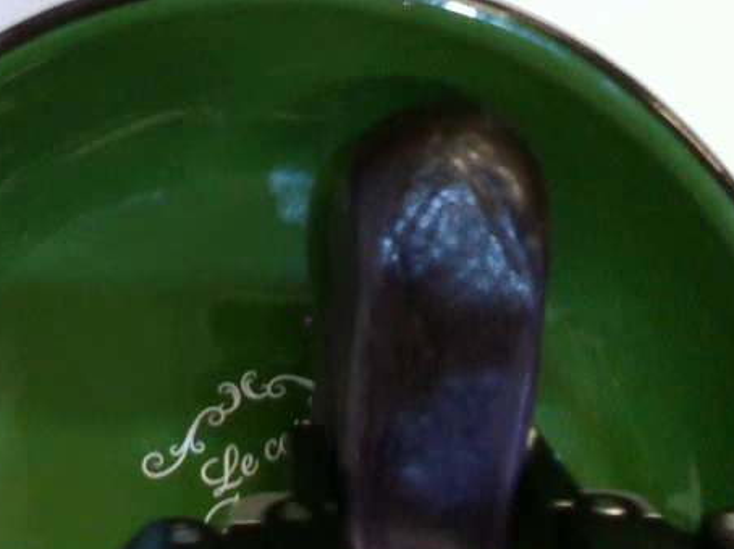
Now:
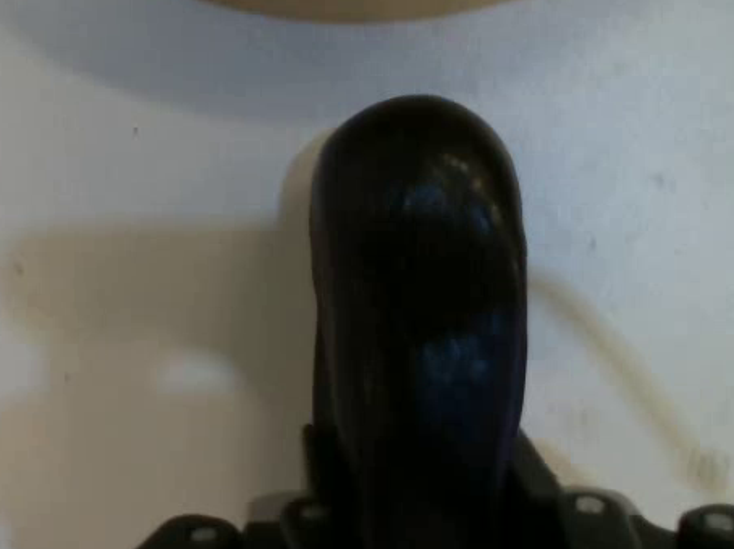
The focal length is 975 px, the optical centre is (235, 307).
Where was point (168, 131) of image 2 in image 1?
out of view
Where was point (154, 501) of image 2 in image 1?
out of view
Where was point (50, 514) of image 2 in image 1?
out of view
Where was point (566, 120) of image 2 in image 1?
out of view
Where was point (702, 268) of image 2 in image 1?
out of view
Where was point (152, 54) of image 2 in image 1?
out of view
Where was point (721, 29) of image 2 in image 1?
out of view
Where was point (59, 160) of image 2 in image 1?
out of view
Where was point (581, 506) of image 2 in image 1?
on the gripper
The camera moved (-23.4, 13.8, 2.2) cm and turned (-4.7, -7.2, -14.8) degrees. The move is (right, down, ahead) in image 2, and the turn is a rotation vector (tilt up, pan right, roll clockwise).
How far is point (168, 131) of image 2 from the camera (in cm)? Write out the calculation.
Same point in image 1: out of view, so can't triangulate
Depth by eye: about 23.0 cm
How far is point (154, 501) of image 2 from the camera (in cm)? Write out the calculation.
Same point in image 1: out of view, so can't triangulate
Depth by eye: about 23.6 cm
